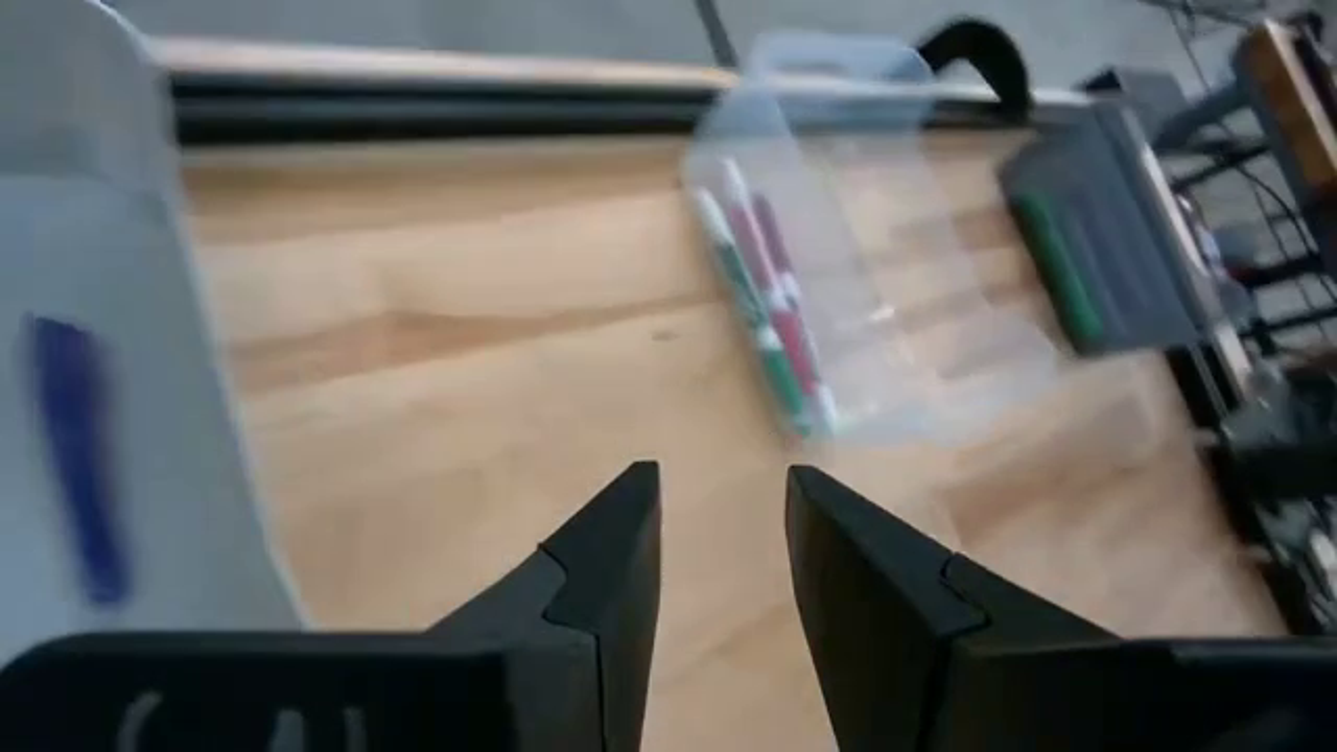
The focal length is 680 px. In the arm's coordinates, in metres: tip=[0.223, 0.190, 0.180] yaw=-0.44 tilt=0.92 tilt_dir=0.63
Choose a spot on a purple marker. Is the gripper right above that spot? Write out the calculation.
Purple marker: at (74, 481)
Going straight down, the gripper lands at: (444, 605)
Gap right in the picture ~ -0.116 m
Gap up in the picture ~ 0.028 m
Picture right, in the arm's axes = (cos(yaw), sin(yaw)) = (cos(-0.44), sin(-0.44)) = (0.905, -0.426)
Picture up, in the arm's axes = (-sin(yaw), cos(yaw)) = (0.426, 0.905)
Move = gap right * picture right + gap up * picture up = -0.116 * (0.905, -0.426) + 0.028 * (0.426, 0.905) = (-0.093, 0.075) m
New position = tip + move = (0.223, 0.190) + (-0.093, 0.075) = (0.130, 0.265) m
Distance to move = sqrt((-0.093)**2 + 0.075**2) = 0.119 m
Lined up (within 0.02 m)? 0.119 >= 0.02, so no
